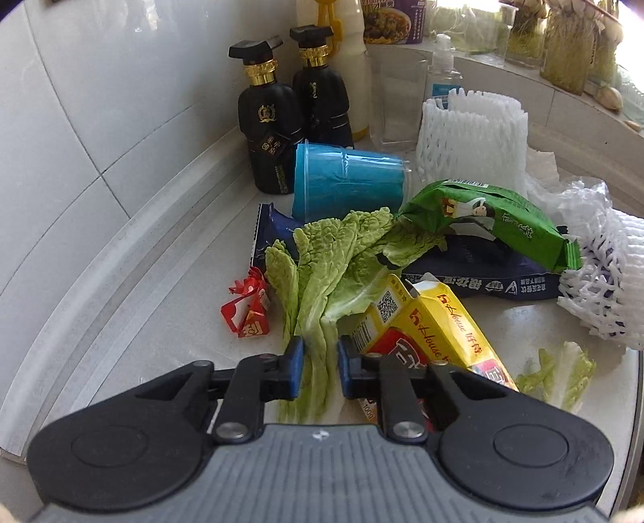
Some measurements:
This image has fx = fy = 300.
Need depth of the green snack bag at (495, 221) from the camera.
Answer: around 14.2 cm
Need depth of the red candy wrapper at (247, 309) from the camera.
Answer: around 18.7 cm
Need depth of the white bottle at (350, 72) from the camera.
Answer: around 24.5 cm
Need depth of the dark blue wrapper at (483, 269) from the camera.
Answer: around 17.5 cm
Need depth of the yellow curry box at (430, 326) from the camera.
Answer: around 11.8 cm
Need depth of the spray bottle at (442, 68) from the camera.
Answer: around 23.1 cm
